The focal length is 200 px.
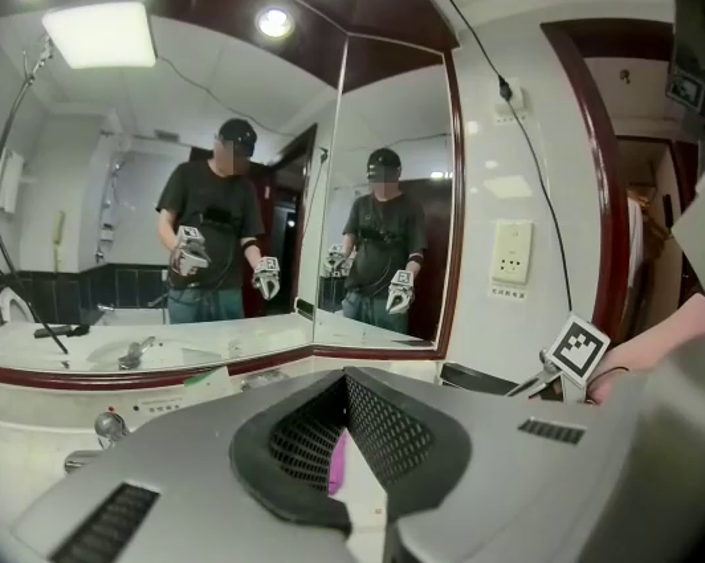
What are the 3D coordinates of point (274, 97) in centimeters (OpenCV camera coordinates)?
(-49.5, -119.2, 93.1)

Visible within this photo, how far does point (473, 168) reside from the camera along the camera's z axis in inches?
18.45

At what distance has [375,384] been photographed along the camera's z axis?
0.302 ft

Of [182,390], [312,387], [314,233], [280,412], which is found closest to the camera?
[280,412]

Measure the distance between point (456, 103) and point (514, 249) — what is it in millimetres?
490

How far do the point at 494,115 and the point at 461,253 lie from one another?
425mm

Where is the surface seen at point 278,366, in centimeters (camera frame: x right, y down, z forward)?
(-17.4, 20.6, 44.5)

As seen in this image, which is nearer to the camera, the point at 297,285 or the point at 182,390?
the point at 182,390

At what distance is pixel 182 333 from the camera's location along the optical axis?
675 mm

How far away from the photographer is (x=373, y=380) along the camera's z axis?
3.82 inches

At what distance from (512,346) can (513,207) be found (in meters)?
0.353

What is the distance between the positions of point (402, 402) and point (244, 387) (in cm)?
42.0

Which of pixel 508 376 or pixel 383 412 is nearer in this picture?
pixel 383 412

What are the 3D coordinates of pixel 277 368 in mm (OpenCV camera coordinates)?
(-176, 212, 442)

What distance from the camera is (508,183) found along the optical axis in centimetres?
41.0

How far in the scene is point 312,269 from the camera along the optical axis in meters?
1.052

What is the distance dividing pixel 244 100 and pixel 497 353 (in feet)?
6.096

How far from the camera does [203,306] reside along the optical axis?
81.6 cm

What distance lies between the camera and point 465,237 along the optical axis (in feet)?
1.663

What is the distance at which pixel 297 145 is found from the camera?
117.2cm

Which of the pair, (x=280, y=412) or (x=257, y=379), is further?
(x=257, y=379)

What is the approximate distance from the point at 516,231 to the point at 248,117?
178.2 cm

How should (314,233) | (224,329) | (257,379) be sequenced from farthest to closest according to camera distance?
1. (314,233)
2. (224,329)
3. (257,379)
